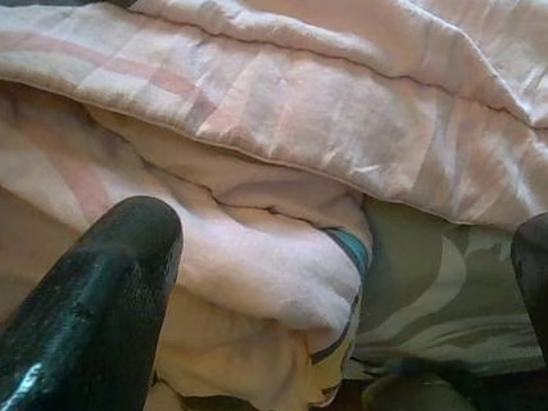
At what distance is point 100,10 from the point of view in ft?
0.678

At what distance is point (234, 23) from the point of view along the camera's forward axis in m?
0.212

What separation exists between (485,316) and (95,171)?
220 millimetres

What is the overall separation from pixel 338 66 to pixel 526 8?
0.096 m

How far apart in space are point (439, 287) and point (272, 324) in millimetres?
108

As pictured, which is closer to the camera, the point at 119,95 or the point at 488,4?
the point at 119,95

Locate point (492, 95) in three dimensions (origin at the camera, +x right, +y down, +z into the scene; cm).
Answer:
(9.5, -4.8, 21.7)

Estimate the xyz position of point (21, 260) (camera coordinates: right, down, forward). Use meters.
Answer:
(-0.095, 0.021, 0.201)

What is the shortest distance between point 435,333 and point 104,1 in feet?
0.791

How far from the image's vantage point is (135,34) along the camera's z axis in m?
0.205

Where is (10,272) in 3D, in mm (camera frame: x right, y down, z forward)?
(-101, 26, 204)

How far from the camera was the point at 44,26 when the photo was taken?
0.643ft

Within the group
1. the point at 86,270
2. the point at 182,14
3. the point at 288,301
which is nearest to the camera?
the point at 86,270

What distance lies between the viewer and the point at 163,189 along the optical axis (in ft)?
0.645

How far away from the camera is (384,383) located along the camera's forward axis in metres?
0.332

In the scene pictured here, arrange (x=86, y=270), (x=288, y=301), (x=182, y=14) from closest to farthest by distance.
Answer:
(x=86, y=270) < (x=288, y=301) < (x=182, y=14)

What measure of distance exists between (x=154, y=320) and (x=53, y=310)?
0.027 metres

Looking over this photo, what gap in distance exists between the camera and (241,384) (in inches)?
8.41

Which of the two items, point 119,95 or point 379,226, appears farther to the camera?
point 379,226

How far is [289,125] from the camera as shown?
0.204 m

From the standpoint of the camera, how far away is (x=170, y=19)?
0.212 metres

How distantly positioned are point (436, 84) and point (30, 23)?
0.162 m

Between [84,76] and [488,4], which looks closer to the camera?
[84,76]
